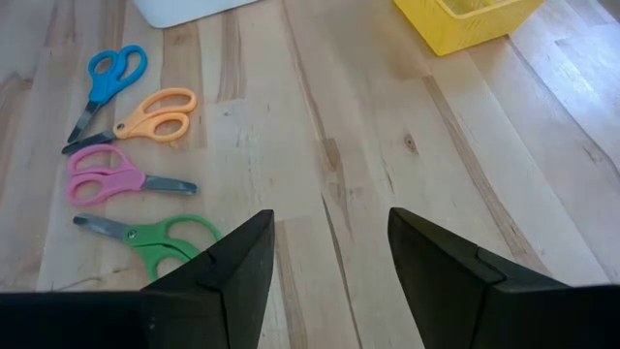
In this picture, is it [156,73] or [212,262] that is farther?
[156,73]

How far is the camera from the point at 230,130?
0.29 m

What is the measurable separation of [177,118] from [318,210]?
0.16 meters

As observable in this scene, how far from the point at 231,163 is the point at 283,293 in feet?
0.38

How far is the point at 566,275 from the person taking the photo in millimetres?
214

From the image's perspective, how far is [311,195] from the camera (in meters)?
0.25

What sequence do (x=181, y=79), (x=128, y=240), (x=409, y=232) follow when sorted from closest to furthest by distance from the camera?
(x=409, y=232) → (x=128, y=240) → (x=181, y=79)

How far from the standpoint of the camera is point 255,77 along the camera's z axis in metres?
0.31

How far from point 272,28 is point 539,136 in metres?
0.28

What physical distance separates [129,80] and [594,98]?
1.439 feet

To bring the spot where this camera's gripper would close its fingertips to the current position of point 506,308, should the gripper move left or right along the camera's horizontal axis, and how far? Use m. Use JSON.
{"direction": "right", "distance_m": 0.026}

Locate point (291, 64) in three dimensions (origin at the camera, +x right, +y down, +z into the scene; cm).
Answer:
(-1.8, -10.9, 31.9)

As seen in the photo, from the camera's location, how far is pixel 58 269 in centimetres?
23.5

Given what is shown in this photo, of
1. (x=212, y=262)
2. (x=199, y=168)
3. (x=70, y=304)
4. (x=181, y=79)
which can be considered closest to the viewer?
(x=70, y=304)

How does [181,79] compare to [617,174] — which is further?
[181,79]

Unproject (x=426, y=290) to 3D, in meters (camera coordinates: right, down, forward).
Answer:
(0.033, 0.033, 0.087)

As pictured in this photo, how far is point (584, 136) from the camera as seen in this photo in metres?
0.26

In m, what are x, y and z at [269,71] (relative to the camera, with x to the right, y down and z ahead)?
(-0.039, -0.101, 0.317)

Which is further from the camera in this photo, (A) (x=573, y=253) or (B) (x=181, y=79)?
(B) (x=181, y=79)

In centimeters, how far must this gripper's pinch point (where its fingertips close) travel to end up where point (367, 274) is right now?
12.9

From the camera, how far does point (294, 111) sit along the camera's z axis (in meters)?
0.29

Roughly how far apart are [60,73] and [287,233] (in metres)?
0.30

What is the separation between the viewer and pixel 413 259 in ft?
0.31

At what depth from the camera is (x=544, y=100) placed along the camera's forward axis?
0.28 metres

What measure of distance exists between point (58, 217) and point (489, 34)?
16.53 inches

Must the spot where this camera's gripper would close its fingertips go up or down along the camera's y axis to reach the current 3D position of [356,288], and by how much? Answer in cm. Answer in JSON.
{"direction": "down", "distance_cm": 6.2}

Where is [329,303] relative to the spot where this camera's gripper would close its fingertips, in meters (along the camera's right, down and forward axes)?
(0.004, 0.071, 0.106)
